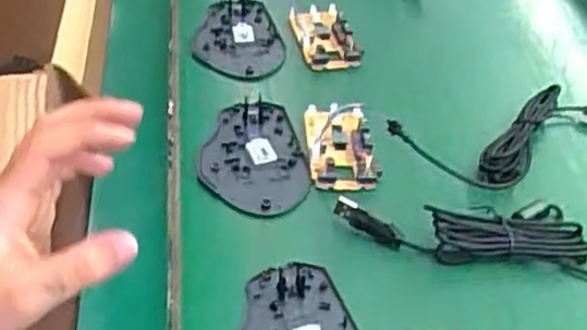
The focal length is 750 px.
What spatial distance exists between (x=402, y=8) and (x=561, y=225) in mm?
307

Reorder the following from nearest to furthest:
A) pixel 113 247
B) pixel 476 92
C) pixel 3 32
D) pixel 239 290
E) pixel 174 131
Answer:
pixel 113 247 → pixel 239 290 → pixel 174 131 → pixel 476 92 → pixel 3 32

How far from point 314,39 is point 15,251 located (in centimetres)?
34.9

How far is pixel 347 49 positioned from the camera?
62.6 cm

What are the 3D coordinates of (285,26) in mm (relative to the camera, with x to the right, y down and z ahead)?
(-7, -120, 656)

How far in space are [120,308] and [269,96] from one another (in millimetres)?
206

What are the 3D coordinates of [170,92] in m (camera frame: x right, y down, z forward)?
(-0.098, -0.058, 0.598)

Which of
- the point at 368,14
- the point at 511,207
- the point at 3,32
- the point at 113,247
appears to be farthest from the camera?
the point at 3,32

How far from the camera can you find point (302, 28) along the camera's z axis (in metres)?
0.654

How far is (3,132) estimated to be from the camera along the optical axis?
0.604 metres

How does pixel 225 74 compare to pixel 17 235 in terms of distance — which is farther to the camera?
pixel 225 74

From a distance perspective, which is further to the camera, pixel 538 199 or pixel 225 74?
pixel 225 74

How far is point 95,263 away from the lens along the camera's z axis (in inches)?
14.24

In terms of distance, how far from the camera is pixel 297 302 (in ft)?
1.444

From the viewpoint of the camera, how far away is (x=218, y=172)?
1.718 ft

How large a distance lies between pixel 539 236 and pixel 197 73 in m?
0.294

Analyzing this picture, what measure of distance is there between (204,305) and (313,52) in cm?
27.6

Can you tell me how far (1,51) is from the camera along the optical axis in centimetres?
99.9

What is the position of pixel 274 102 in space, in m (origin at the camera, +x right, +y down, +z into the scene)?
(-0.014, -0.047, 0.571)

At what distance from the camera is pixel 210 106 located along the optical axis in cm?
57.8

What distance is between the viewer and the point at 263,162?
0.532 metres

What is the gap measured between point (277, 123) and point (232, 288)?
6.08 inches
